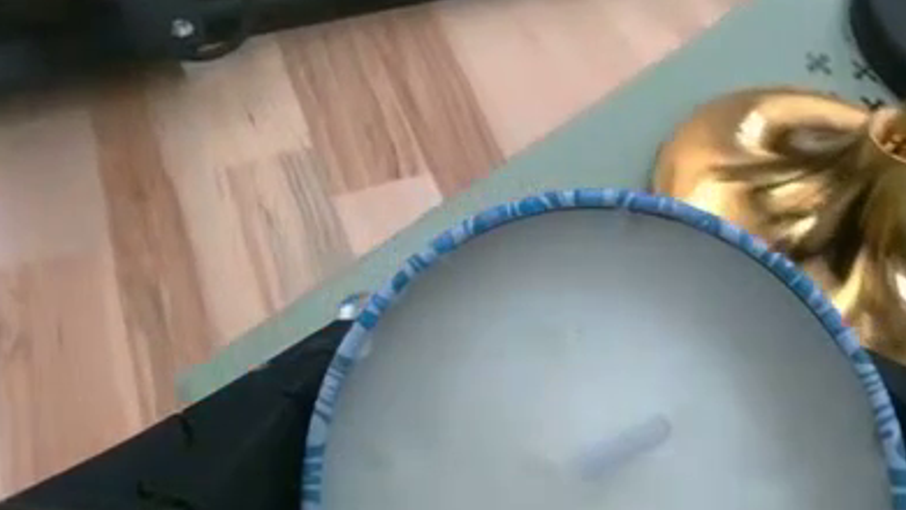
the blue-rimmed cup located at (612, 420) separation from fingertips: 3cm
